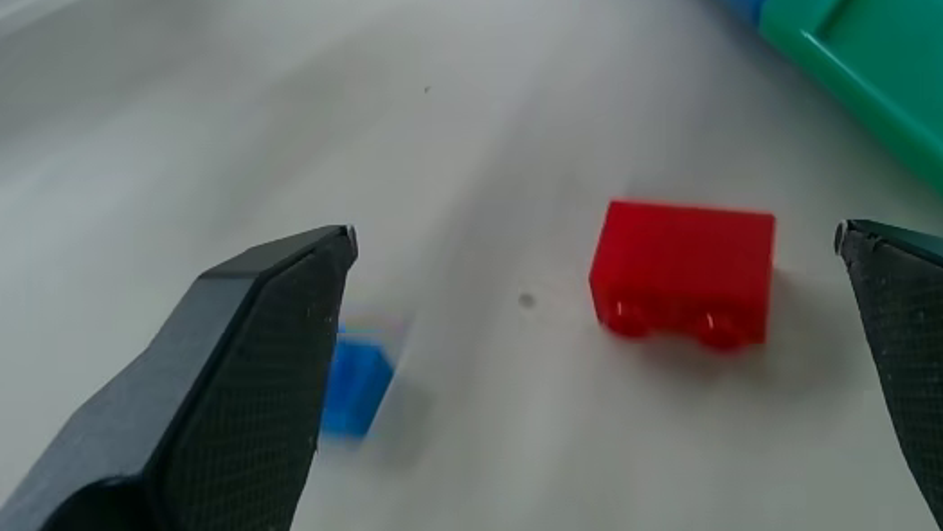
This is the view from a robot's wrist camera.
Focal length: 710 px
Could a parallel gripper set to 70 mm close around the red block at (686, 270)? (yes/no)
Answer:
yes
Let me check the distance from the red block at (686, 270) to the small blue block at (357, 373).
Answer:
64 mm
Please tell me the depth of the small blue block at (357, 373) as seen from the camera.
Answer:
131 mm
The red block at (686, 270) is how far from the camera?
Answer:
120 mm
